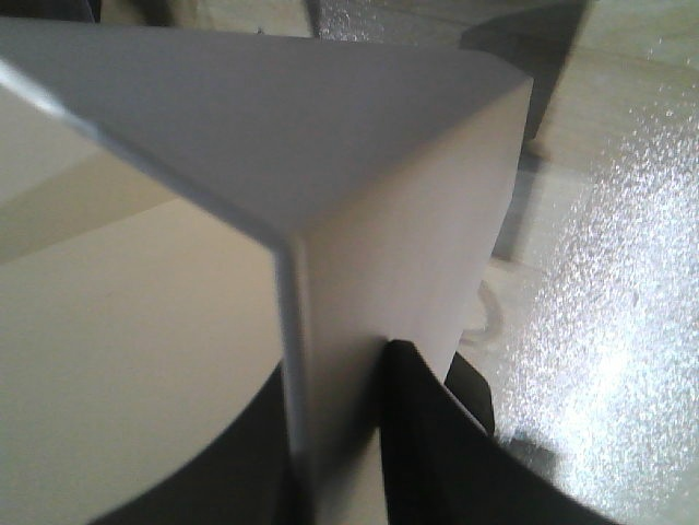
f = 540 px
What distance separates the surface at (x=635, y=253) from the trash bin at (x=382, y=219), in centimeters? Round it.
57 centimeters
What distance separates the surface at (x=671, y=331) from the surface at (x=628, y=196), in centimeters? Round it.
21 centimeters
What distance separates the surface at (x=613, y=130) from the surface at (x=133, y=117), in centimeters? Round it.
57 centimeters
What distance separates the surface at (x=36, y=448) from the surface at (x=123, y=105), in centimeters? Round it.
20 centimeters
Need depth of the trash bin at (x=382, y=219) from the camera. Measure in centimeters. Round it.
9 centimeters
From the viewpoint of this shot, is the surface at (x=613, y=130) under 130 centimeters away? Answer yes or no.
yes
